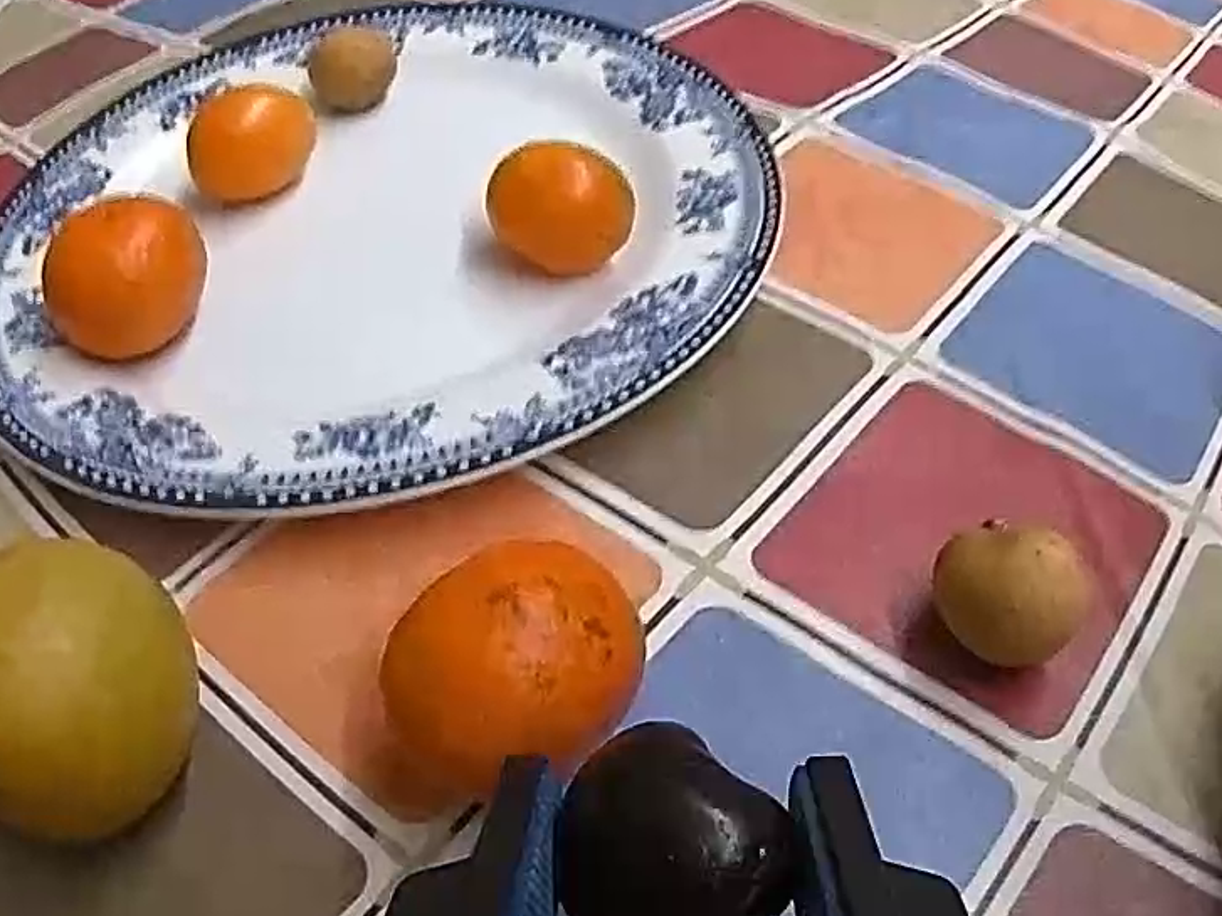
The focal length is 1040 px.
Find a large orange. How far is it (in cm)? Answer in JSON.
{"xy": [521, 646], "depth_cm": 13.9}
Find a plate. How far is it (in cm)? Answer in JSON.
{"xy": [363, 350], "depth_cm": 22.3}
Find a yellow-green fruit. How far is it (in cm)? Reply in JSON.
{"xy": [56, 676], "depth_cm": 12.7}
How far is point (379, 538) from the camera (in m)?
0.194
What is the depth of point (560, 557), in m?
0.152
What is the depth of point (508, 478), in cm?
20.4
